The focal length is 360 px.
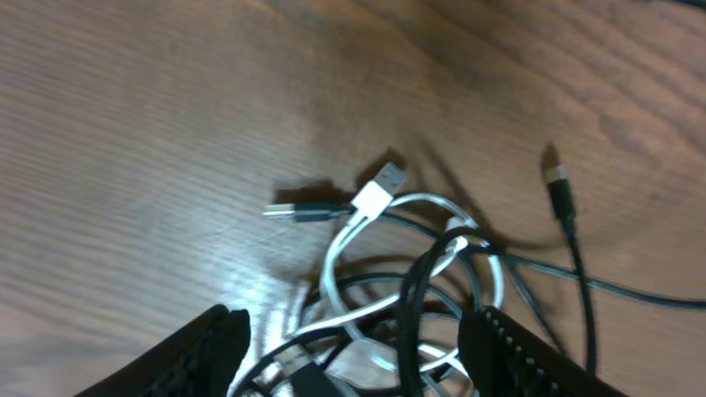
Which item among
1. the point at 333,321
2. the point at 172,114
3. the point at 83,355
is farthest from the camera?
the point at 83,355

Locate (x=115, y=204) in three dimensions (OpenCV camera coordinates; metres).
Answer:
(-0.115, 0.003, 0.175)

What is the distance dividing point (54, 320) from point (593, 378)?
0.23m

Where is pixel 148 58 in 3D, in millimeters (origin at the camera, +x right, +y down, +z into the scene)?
(-92, -62, 162)

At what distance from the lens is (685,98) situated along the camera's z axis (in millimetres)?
181

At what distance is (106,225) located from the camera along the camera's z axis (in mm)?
177

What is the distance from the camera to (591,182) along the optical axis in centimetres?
18.7

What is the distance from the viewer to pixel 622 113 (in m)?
0.18

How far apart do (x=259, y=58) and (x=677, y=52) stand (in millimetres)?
202

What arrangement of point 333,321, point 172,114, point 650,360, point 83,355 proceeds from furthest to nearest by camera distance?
1. point 650,360
2. point 83,355
3. point 172,114
4. point 333,321

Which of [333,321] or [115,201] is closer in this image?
[333,321]

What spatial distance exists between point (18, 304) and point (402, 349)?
19.4 centimetres

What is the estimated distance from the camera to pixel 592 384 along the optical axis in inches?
2.30

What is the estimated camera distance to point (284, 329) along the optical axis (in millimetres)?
195

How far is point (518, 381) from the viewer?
0.07m

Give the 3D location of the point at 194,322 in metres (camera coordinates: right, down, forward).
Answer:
(-0.035, 0.027, 0.080)

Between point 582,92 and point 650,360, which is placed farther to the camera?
point 650,360

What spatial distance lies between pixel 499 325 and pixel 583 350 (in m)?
0.17

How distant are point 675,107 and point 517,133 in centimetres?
8.3

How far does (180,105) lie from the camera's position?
16.7 cm

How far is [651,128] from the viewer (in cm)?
18.3
